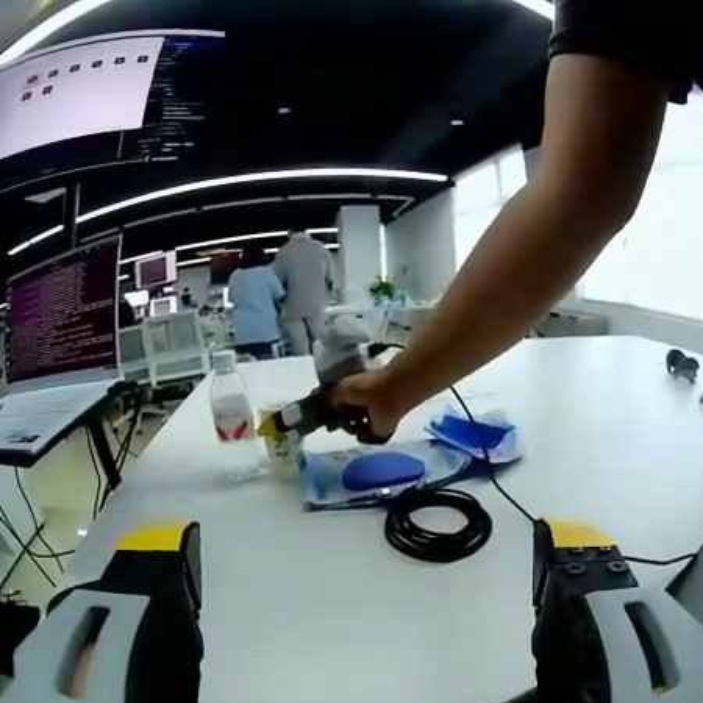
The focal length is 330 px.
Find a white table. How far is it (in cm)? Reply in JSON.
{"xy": [310, 625], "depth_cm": 21.6}
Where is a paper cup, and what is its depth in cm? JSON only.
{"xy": [285, 439], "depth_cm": 44.4}
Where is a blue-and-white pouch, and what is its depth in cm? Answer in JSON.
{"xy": [374, 474], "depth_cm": 42.2}
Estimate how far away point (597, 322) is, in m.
2.17
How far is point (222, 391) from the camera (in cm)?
40.3
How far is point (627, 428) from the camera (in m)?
0.48
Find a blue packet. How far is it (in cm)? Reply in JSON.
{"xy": [477, 436], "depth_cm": 44.7}
